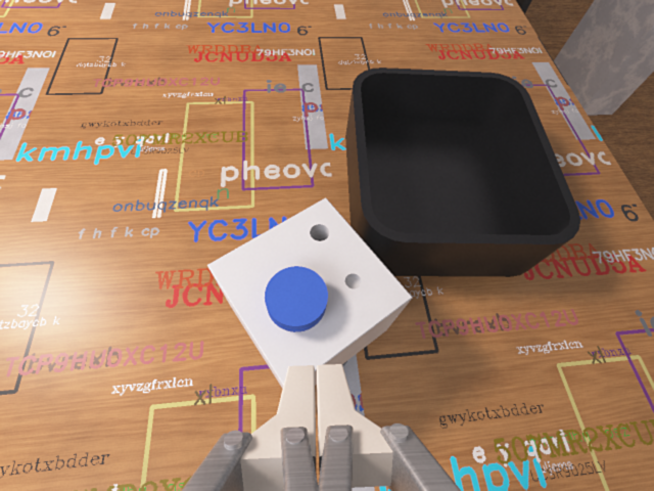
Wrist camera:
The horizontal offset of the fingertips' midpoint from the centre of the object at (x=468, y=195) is 22 centimeters.
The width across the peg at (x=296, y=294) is 3 centimeters.
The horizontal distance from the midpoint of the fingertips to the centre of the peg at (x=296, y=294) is 5 centimeters.
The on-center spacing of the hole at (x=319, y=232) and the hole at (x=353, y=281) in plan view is 4 centimeters.
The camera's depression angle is 62 deg.
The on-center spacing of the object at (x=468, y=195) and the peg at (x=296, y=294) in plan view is 18 centimeters.
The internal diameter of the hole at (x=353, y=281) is 1 centimeter.
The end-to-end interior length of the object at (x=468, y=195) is 16 centimeters.
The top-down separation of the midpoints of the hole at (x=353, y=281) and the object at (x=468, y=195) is 15 centimeters.
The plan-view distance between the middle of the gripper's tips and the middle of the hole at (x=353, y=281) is 6 centimeters.
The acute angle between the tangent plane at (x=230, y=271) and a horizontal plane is 0 deg.
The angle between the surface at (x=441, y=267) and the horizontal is 90 deg.
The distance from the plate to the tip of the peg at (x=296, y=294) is 1 centimeter.
